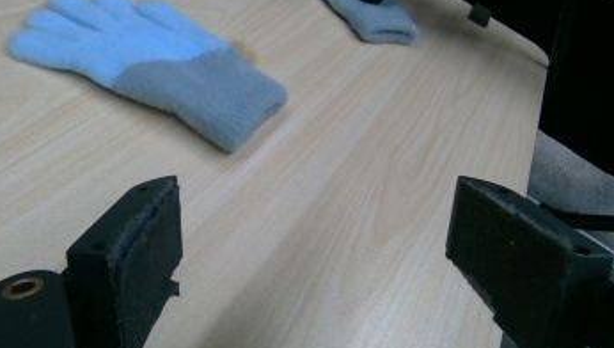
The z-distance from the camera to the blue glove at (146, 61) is 186 millimeters.
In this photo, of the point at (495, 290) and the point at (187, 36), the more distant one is the point at (187, 36).
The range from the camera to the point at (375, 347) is 154 millimeters.
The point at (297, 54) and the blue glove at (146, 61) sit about 106 millimeters from each other.
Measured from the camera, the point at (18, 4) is 196 millimeters away.
